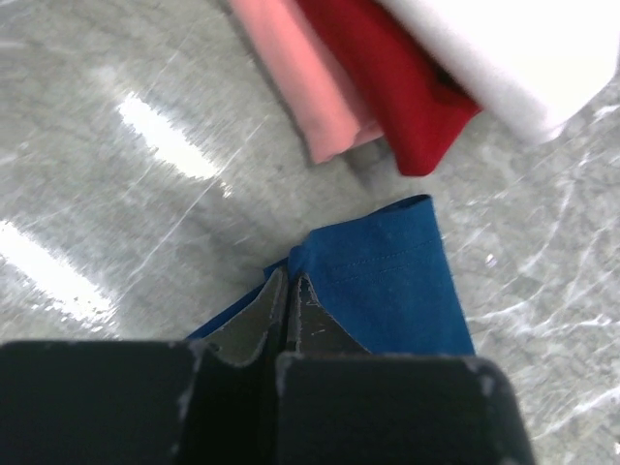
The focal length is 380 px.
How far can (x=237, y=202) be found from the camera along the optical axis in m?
0.16

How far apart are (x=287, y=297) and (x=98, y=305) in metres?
0.08

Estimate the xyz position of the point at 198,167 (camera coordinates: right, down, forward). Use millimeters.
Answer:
(-46, -28, 157)

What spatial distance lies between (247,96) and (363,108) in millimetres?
51

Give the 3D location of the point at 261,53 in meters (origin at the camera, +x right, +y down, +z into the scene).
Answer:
(-0.019, -0.072, 0.151)

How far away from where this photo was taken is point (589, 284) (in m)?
0.23

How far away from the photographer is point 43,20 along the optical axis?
13.7 cm

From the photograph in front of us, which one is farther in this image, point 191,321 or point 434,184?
point 434,184

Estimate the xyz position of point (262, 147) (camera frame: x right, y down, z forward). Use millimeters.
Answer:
(-20, -38, 165)

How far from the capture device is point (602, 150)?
228mm

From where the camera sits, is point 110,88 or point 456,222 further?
point 456,222

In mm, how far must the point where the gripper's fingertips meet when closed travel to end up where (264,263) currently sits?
25

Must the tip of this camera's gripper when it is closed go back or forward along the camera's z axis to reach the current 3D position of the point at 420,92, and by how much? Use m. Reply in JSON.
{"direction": "back", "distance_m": 0.020}

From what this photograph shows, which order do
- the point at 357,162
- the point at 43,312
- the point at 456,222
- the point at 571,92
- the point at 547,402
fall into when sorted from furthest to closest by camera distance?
1. the point at 547,402
2. the point at 456,222
3. the point at 357,162
4. the point at 43,312
5. the point at 571,92

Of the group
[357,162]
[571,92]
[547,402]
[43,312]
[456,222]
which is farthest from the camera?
[547,402]

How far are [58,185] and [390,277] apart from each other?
145 millimetres

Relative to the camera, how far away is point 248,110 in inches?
6.36

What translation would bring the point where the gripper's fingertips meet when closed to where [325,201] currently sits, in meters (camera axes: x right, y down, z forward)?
(0.014, -0.033, 0.027)

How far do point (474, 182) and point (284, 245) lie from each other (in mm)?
108

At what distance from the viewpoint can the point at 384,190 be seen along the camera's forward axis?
0.18 metres

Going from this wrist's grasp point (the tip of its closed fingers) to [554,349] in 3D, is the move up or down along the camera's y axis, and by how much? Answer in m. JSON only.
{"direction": "down", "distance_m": 0.052}

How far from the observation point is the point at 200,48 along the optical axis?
154mm

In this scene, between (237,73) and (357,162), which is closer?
(237,73)

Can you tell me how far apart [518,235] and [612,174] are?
0.266 ft

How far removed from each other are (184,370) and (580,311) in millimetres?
272

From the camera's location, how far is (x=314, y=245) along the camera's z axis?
17.4cm

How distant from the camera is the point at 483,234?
0.20m
